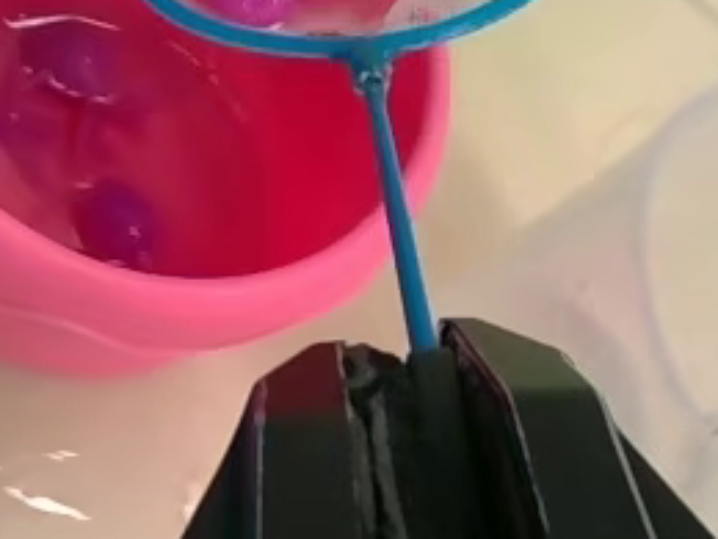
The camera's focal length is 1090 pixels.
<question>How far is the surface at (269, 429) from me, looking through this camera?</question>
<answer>7.2 centimetres.</answer>
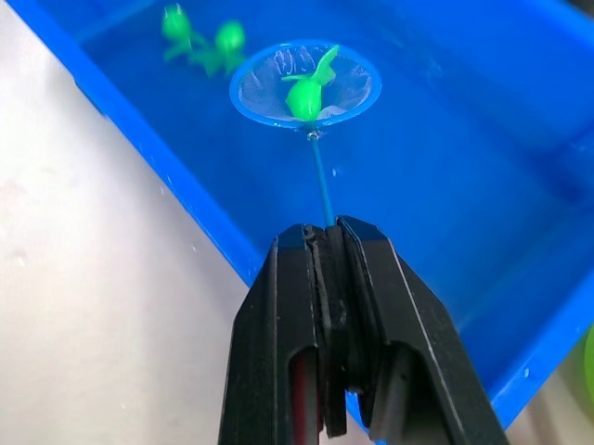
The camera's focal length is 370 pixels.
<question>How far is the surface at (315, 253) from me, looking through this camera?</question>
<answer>7.5 centimetres.</answer>
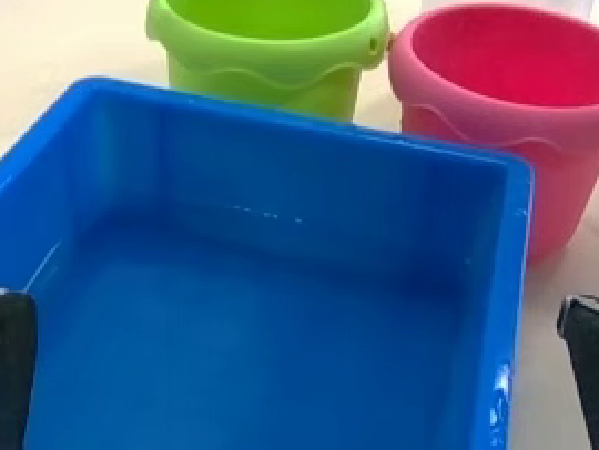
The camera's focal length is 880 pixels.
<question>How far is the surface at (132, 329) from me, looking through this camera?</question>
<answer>33.9 centimetres.</answer>
